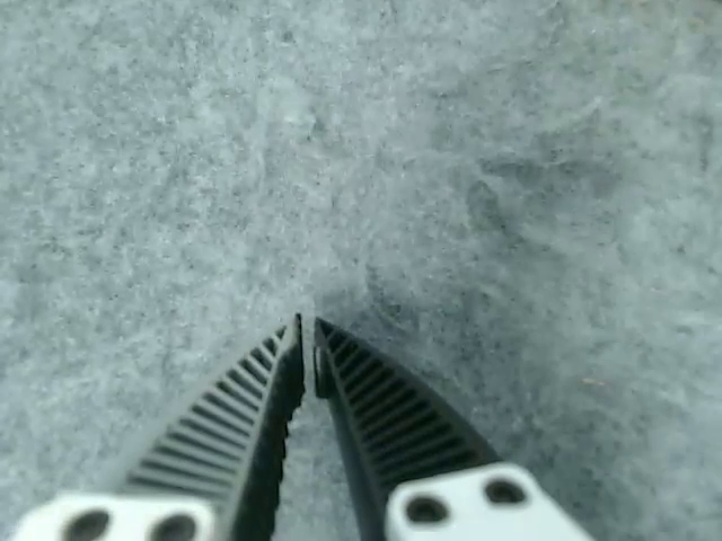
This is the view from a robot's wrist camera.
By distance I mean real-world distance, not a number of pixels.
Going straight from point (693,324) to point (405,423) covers 10 cm.
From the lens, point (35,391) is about 14 cm away.
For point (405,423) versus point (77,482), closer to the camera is point (405,423).
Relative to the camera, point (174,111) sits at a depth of 16 cm.
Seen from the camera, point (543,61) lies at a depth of 16 cm.
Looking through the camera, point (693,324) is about 14 cm away.
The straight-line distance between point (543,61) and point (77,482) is 18 cm.
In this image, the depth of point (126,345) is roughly 14 cm.
